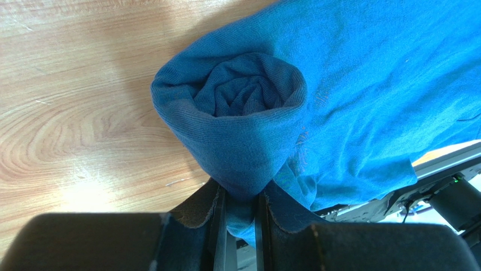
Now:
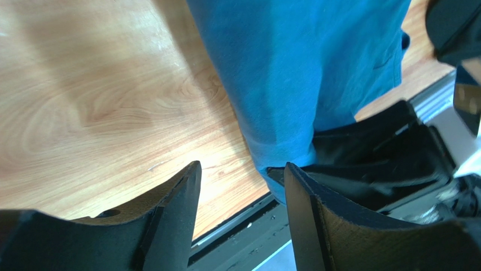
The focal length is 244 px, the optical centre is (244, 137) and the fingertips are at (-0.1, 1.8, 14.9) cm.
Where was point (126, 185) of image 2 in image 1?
[141, 196]
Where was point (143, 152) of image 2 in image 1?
[162, 169]
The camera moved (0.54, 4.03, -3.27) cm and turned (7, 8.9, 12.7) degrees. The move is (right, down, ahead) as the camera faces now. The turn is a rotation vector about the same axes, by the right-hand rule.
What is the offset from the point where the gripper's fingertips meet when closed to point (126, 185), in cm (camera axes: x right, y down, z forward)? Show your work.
Match in image 1: (141, 196)
Lens distortion: small
Corrected for the turn = (141, 196) rotated by (-7, -8.9, -12.7) degrees = (109, 264)
Disparity in y = 264 - 185 = 79 px
Pixels from centre = 264 - 137 = 127 px
Depth = (focal length * move down - pixels from centre * move ahead) / disparity = (244 * 4.03 - 127 * (-3.27)) / 79 = (983.32 - (-415.29)) / 79 = 1398.61 / 79 = 17.7 cm
Right of the camera = (x - centre x) * depth / focal length = (126 - 244) * 17.7 / 244 = -8.6 cm
Down from the camera = (y - centre y) * depth / focal length = (185 - 137) * 17.7 / 244 = 3.5 cm
Offset = (right, down, depth) - fingertips = (-8.6, 3.5, 17.7) - (-0.1, 1.8, 14.9) = (-8.5, 1.7, 2.8) cm
Would closing now pinch that exact spot? no
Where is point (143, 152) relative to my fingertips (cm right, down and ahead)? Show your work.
Match in image 1: (162, 169)
Lens distortion: small
Corrected for the turn = (162, 169) rotated by (-7, -8.9, -12.7) degrees = (128, 227)
Disparity in y = 227 - 152 = 75 px
Pixels from centre = 227 - 137 = 90 px
Depth = (focal length * move down - pixels from centre * move ahead) / disparity = (244 * 4.03 - 90 * (-3.27)) / 75 = (983.32 - (-294.3)) / 75 = 1277.62 / 75 = 17.0 cm
Right of the camera = (x - centre x) * depth / focal length = (143 - 244) * 17.0 / 244 = -7.0 cm
Down from the camera = (y - centre y) * depth / focal length = (152 - 137) * 17.0 / 244 = 1.0 cm
Offset = (right, down, depth) - fingertips = (-7.0, 1.0, 17.0) - (-0.1, 1.8, 14.9) = (-6.9, -0.8, 2.1) cm
Would closing now pinch that exact spot? no
